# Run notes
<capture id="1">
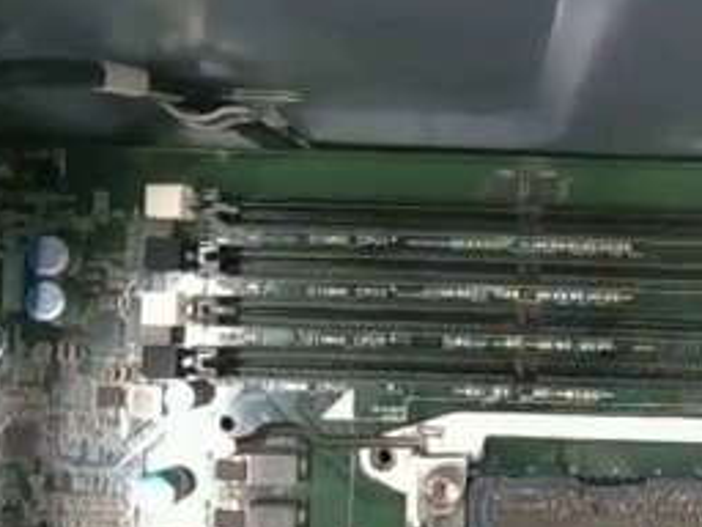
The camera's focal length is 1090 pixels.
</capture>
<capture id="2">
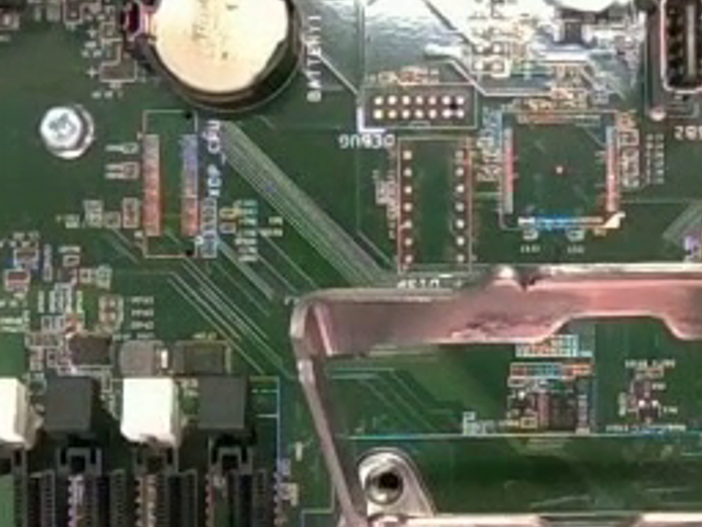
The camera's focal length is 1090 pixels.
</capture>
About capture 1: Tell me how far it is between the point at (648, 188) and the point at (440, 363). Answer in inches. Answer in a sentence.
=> That's roughly 2.2 in.
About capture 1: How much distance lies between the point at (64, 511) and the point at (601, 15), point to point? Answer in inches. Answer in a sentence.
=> I get 6.2 in.
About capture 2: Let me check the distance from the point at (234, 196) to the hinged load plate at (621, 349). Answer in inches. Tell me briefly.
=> Looks like 2.4 in.
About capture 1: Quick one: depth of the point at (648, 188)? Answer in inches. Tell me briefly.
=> Roughly 8.6 in from the viewpoint.
